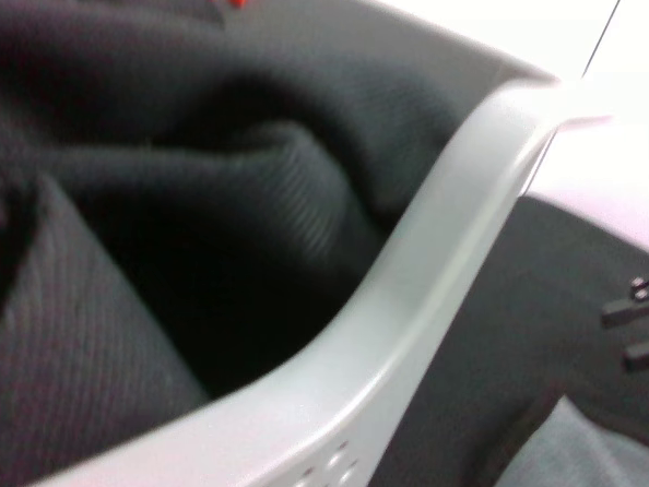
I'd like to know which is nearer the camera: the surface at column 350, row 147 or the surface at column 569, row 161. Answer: the surface at column 350, row 147
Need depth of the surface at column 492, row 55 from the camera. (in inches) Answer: 5.6 inches
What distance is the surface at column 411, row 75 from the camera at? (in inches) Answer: 5.0 inches
